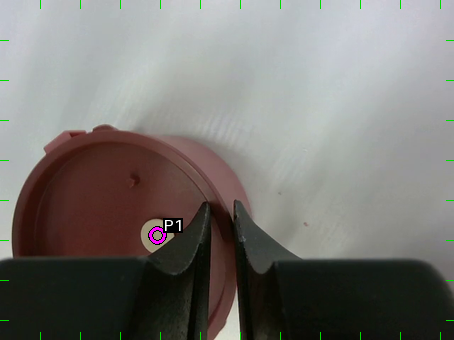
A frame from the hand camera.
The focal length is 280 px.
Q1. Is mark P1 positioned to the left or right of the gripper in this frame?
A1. Left

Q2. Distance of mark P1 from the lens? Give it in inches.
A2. 6 in

